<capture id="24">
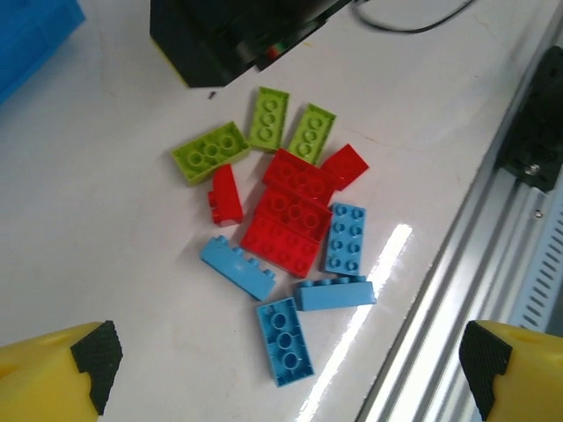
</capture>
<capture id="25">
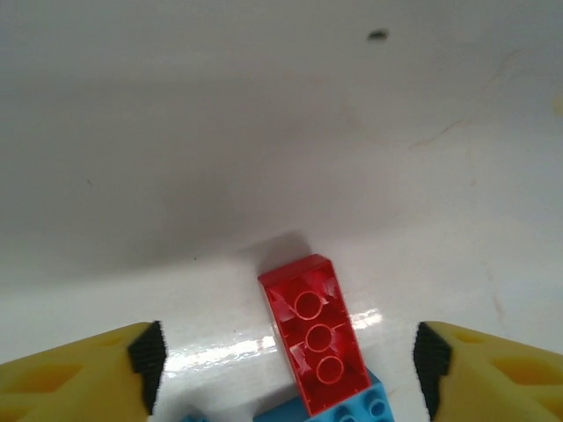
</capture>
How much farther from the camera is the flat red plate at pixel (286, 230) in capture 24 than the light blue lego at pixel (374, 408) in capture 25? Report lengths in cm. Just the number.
13.8
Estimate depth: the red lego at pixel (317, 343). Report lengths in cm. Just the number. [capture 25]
15.3
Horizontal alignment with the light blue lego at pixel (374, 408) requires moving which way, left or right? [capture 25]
right
